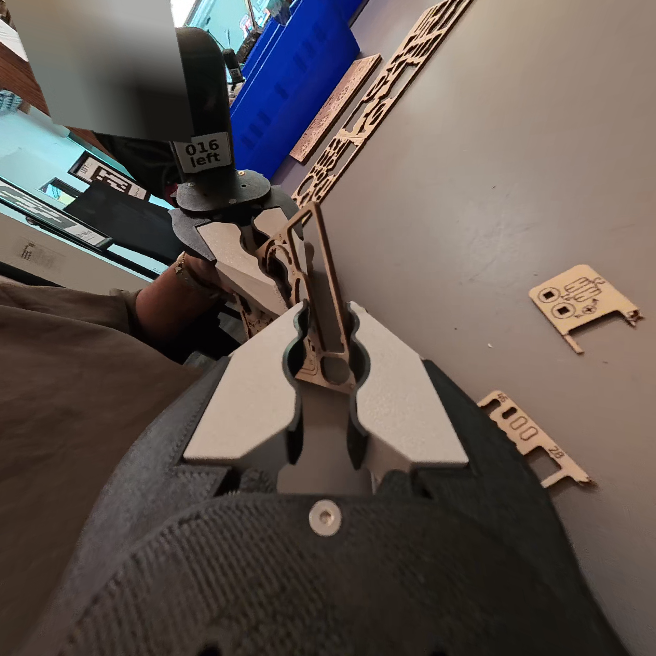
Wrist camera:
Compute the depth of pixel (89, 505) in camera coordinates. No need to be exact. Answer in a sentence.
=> Relative to the camera, pixel (89, 505) sits at a depth of 7 inches.
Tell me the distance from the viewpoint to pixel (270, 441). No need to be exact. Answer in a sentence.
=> The distance from the camera to pixel (270, 441) is 3 inches.
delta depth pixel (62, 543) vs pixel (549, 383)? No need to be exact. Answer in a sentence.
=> The camera's distance to pixel (62, 543) is greater than its distance to pixel (549, 383) by 2 inches.
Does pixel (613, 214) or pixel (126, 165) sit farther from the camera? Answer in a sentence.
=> Comparing how far pixel (613, 214) and pixel (126, 165) are from the camera, the farther is pixel (126, 165).
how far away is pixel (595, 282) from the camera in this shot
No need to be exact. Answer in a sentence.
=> Pixel (595, 282) appears at a camera distance of 4 inches.
